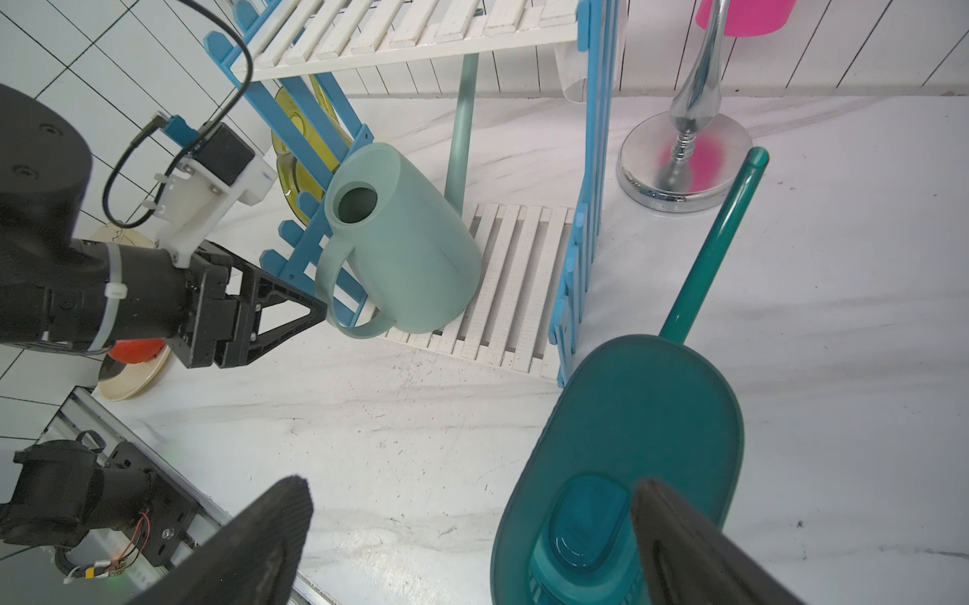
Relative to the jaws, the side-to-side position of the mint green container @ x=401, y=238 is 6.8 cm left.
In this image, the depth of the mint green container @ x=401, y=238 is roughly 31.2 cm.
